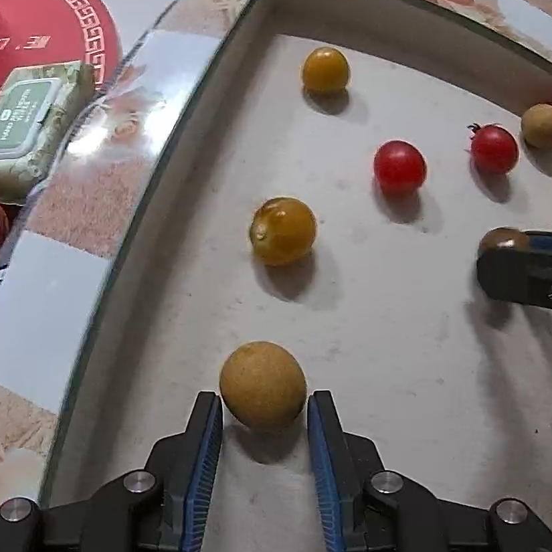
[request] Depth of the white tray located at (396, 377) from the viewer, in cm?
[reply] It's 14.2 cm away.
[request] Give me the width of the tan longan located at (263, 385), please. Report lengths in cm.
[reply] Probably around 2.6 cm.
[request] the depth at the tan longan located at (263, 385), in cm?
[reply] About 11.3 cm.
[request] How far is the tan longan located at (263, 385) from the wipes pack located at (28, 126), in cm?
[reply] Just about 34.6 cm.
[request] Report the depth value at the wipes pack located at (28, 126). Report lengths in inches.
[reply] Maybe 12.2 in.
